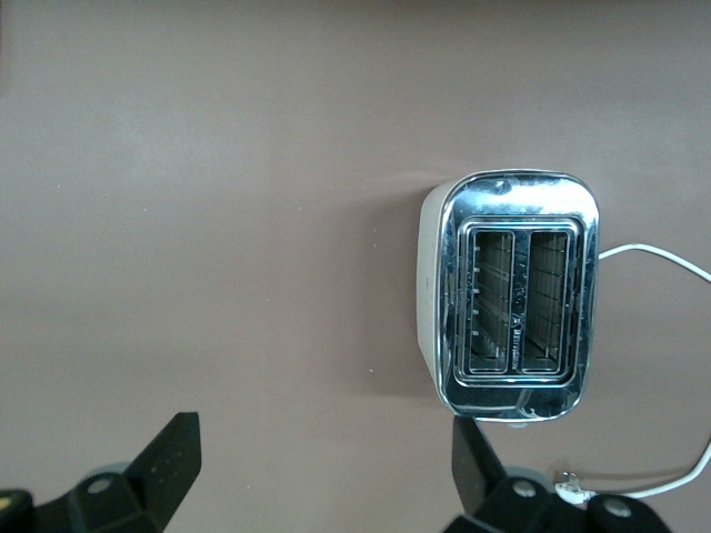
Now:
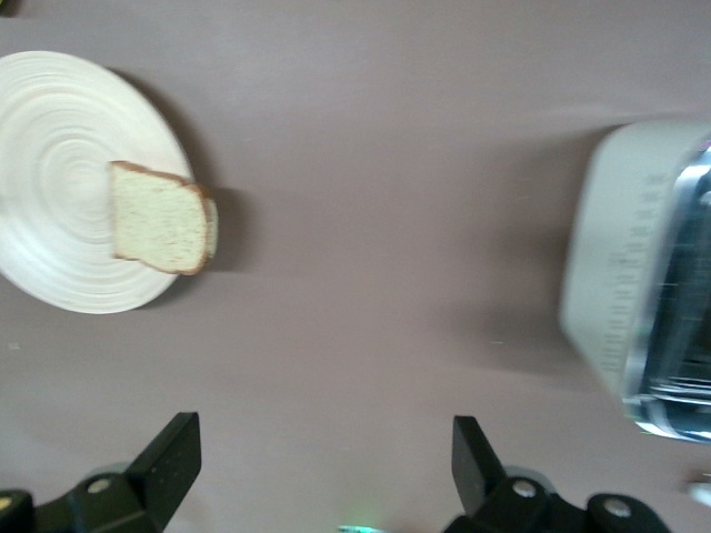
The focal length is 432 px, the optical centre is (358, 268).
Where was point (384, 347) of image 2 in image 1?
[275, 383]
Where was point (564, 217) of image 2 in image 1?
[409, 259]
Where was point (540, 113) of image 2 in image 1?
[378, 180]
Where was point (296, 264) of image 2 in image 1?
[192, 314]
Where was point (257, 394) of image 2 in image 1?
hidden
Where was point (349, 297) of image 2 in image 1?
[240, 339]
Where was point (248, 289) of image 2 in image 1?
[150, 339]
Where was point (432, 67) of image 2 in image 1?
[292, 148]
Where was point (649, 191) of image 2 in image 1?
[434, 228]
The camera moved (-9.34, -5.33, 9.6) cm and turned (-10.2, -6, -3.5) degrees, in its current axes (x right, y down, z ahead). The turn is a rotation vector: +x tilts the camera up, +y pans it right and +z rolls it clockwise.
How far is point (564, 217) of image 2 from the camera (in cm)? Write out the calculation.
Match in image 1: (409, 259)
Lens distortion: small
With the camera's turn undone = (409, 259) rotated by (10.2, 6, 3.5) degrees = (460, 185)
Shift in x = 460 − 564 = -104 px
Pixels from centre = 460 − 358 = 102 px
Depth = (focal length × move right − pixels from centre × move ahead) ÷ shift = (432 × (-9.34) − 102 × 9.6) ÷ (-104) = (-4034.88 − 979.2) ÷ (-104) = -5014.08 ÷ (-104) = 48.2 cm
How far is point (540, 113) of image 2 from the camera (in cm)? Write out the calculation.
Match in image 1: (378, 180)
Lens distortion: small
With the camera's turn undone = (378, 180) rotated by (10.2, 6, 3.5) degrees = (434, 97)
Shift in x = 434 − 540 = -106 px
Pixels from centre = 434 − 358 = 76 px
Depth = (focal length × move right − pixels from centre × move ahead) ÷ shift = (432 × (-9.34) − 76 × 9.6) ÷ (-106) = (-4034.88 − 729.6) ÷ (-106) = -4764.48 ÷ (-106) = 44.9 cm
